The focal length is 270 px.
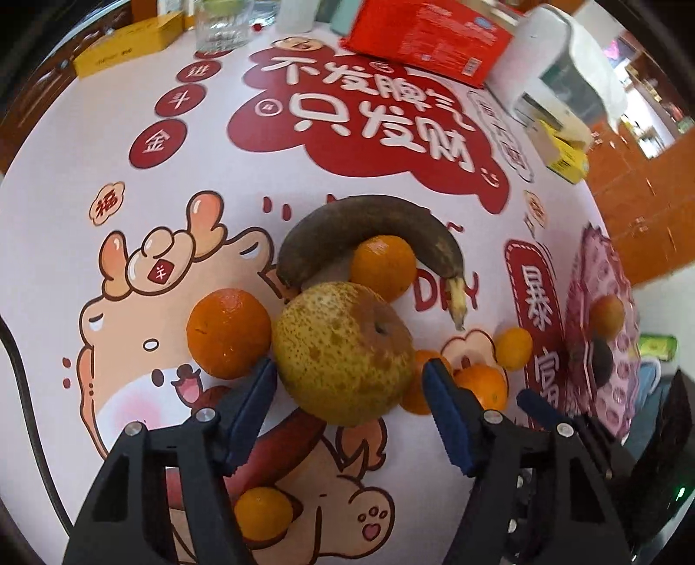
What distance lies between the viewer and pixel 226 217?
0.528ft

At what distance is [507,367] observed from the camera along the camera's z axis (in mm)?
179

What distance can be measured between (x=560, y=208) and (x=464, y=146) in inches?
8.79

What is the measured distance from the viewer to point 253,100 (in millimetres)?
196

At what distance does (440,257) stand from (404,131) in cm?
15.9

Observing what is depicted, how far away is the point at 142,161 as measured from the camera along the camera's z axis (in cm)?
15.0

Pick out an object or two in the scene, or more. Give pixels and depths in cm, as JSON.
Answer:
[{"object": "printed tablecloth", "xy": [130, 268], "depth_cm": 13.2}, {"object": "spotted yellow pear", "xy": [343, 352], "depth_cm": 10.0}, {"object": "dark banana", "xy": [370, 217], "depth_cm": 15.7}]

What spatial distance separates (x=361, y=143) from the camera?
0.700ft

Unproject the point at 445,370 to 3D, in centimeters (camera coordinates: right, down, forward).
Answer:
(4.0, 3.1, 10.0)

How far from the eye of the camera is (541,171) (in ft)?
1.087

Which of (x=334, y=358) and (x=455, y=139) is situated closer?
(x=334, y=358)

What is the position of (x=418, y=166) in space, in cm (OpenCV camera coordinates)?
(6.9, -12.1, 22.6)

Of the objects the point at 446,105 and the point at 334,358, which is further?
the point at 446,105

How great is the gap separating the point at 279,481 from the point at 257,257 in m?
0.139

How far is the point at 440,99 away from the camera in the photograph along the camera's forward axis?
0.291 meters

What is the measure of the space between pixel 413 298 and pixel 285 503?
155 millimetres

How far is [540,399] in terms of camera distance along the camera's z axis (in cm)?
15.0

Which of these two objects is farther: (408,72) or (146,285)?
(408,72)
